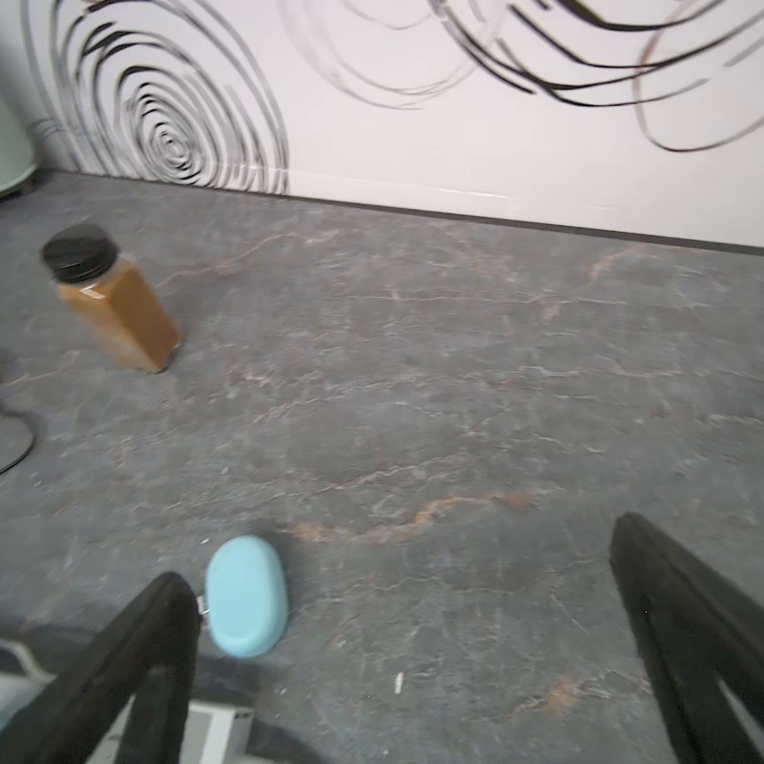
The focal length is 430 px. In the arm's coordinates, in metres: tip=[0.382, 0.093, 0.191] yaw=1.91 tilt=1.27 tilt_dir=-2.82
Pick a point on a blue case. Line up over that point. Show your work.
Blue case: pixel (247, 596)
Going straight down, the gripper lands at: (384, 755)
Error right in the image ≈ -0.082 m
Error up in the image ≈ 0.062 m
Image right, in the arm's axes = (cos(yaw), sin(yaw)) = (cos(1.91), sin(1.91)) = (-0.333, 0.943)
Image up, in the arm's axes = (-sin(yaw), cos(yaw)) = (-0.943, -0.333)
Move = error right × image right + error up × image up = -0.082 × (-0.333, 0.943) + 0.062 × (-0.943, -0.333) = (-0.031, -0.098) m
New position = tip + move = (0.382, 0.093) + (-0.031, -0.098) = (0.351, -0.005) m
Distance to move = √((-0.031)² + (-0.098)²) = 0.103 m
Already lined up (within 0.02 m)? 0.103 ≥ 0.02, so no
